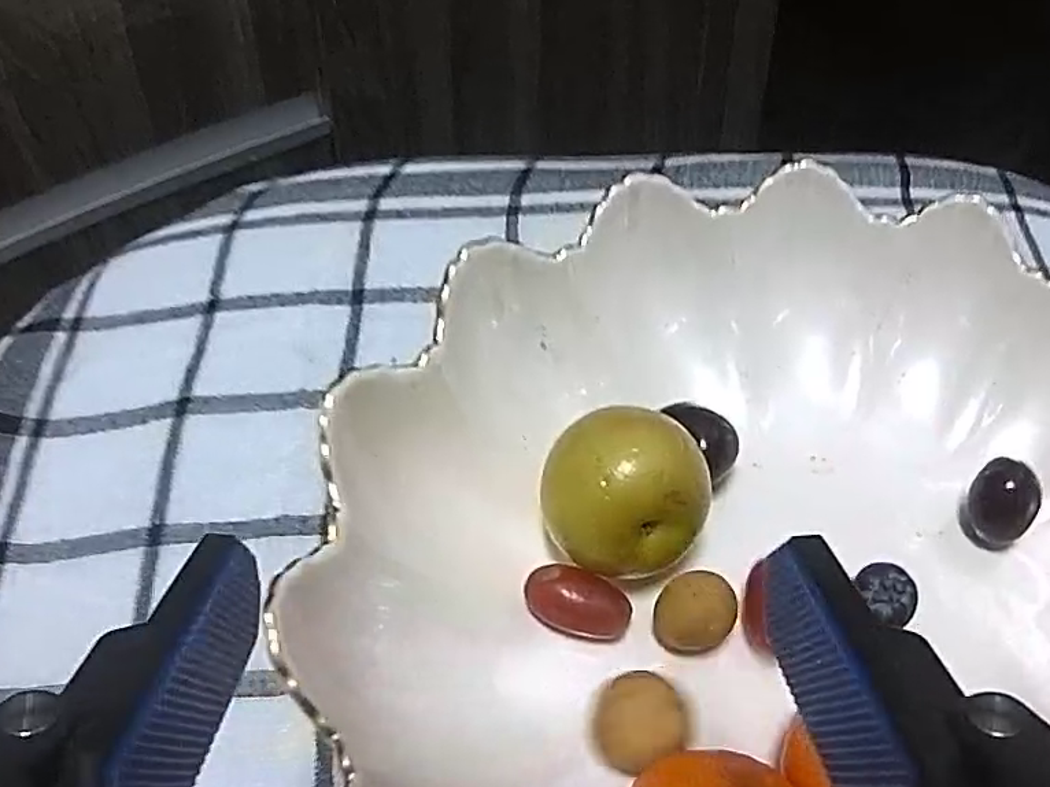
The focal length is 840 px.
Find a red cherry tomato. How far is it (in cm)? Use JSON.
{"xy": [576, 602], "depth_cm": 22.3}
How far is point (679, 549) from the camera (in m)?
0.227
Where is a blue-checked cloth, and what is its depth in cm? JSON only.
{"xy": [193, 385], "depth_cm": 30.2}
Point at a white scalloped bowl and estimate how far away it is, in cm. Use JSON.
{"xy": [792, 196], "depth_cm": 27.9}
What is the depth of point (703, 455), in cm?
23.0
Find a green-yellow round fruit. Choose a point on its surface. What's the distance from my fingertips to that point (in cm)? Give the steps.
Where the fingertips would meet: at (510, 547), depth ≈ 13.1 cm
Green-yellow round fruit: at (625, 502), depth ≈ 21.7 cm
Ahead = object depth - fingertip depth = 21.7 - 13.1 = 8.6 cm
Right of the fingertips ≈ 3.0 cm
Down from the fingertips ≈ 1.1 cm
Total distance = √(ahead² + right² + down²) = √(8.6² + 3.0² + 1.1²) = 9.2 cm
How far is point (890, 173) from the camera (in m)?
0.385
